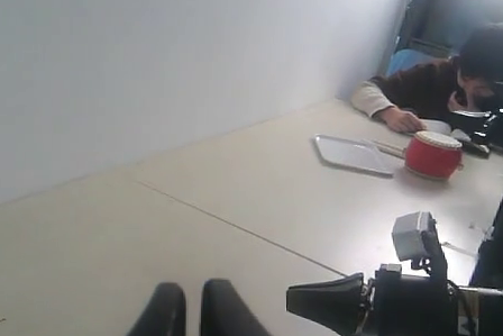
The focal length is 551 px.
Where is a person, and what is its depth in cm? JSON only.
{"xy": [442, 79], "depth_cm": 177.0}
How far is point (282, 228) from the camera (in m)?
1.017
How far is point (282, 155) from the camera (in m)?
1.382
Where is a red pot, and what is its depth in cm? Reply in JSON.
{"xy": [431, 155], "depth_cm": 137.6}
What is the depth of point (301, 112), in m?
1.743
